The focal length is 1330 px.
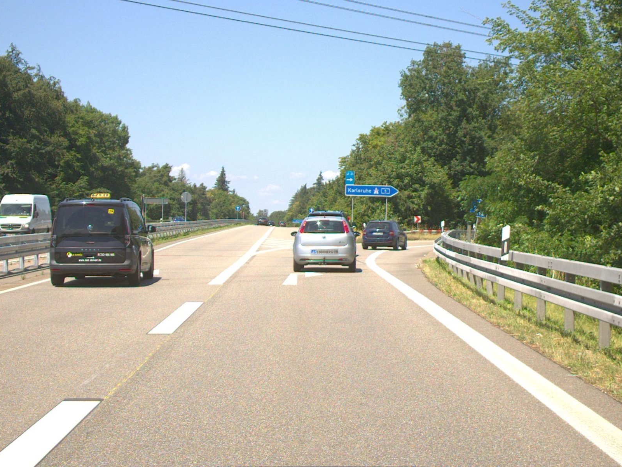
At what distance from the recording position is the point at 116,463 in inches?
318

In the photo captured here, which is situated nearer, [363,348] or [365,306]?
[363,348]

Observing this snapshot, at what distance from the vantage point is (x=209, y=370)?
508 inches

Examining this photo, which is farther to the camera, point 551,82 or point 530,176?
point 530,176

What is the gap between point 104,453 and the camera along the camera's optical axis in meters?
8.44

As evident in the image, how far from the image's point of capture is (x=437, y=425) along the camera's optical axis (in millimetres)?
9648

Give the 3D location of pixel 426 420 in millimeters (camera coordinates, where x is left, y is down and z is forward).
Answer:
(-860, 1377, 9908)

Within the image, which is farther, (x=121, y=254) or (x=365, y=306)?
(x=121, y=254)

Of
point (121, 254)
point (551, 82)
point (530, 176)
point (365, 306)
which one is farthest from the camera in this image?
point (530, 176)

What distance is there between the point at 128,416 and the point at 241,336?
6659 mm

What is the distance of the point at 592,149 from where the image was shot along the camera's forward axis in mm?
33320

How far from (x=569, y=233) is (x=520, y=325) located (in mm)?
15093

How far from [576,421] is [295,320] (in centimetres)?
929

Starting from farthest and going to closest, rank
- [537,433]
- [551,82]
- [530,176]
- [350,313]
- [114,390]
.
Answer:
1. [530,176]
2. [551,82]
3. [350,313]
4. [114,390]
5. [537,433]

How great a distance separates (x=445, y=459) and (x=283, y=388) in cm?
351

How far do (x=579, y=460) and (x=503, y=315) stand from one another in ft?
37.4

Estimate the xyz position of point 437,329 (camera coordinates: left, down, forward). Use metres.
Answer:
(-1.68, 1.26, 17.68)

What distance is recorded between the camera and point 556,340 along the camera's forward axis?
16.1 m

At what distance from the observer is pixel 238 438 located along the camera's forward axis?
358 inches

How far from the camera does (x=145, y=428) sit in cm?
945

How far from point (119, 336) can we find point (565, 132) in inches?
826

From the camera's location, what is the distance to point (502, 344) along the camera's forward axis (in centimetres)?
1555

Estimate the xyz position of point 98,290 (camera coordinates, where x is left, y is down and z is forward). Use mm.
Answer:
(4122, 1105, 25890)
